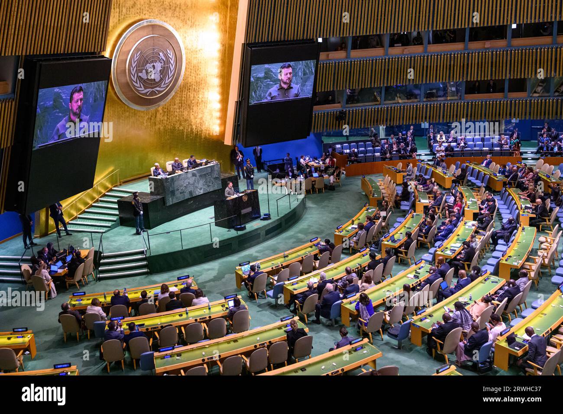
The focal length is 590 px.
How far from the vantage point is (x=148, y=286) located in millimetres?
14289

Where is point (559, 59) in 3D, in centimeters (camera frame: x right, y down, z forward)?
(1230, -650, 2588)

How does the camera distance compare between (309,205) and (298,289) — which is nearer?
(298,289)

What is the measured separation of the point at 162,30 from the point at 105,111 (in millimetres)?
3550

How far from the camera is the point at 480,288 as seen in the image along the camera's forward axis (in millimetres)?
12719

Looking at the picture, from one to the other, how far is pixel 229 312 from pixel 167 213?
7624 mm

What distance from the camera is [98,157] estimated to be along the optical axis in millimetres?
19516

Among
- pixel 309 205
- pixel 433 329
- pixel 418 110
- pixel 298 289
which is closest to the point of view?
pixel 433 329

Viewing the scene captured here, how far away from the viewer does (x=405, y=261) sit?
1650cm

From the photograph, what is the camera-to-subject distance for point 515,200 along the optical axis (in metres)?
19.2

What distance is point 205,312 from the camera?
12.3m

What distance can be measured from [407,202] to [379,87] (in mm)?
8169

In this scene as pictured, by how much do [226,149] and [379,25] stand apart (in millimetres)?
8092

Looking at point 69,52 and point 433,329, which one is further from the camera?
point 69,52

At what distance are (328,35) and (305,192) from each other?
606 centimetres

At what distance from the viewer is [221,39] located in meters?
22.6

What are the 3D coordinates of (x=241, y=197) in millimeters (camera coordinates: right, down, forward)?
(-1265, -291, 18281)

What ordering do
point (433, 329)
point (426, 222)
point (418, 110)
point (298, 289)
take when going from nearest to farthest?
point (433, 329) → point (298, 289) → point (426, 222) → point (418, 110)

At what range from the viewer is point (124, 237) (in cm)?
1780

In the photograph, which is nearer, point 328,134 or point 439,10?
point 439,10

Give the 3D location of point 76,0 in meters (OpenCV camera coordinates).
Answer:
(-4.91, -4.95, 14.01)

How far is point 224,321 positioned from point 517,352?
5.48 metres

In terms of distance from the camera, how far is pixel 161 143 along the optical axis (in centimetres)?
2209
